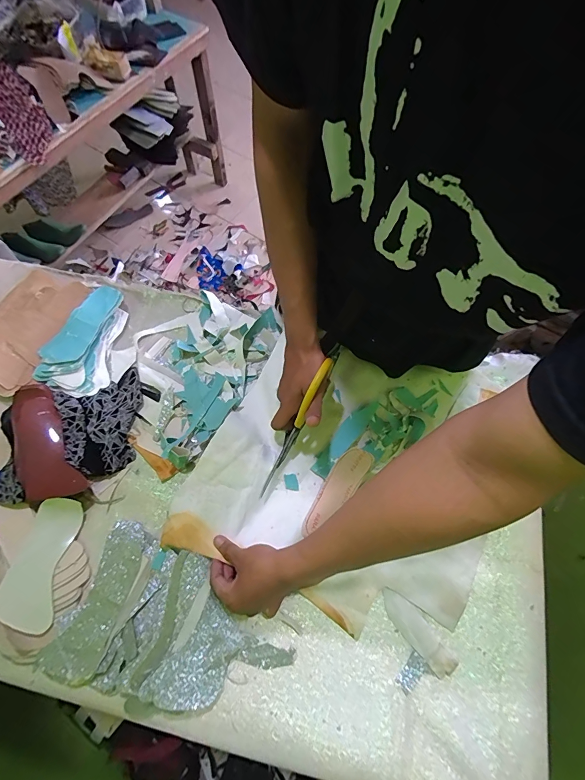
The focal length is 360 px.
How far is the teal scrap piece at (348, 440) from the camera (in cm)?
56.5
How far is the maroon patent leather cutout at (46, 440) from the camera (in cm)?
54.1
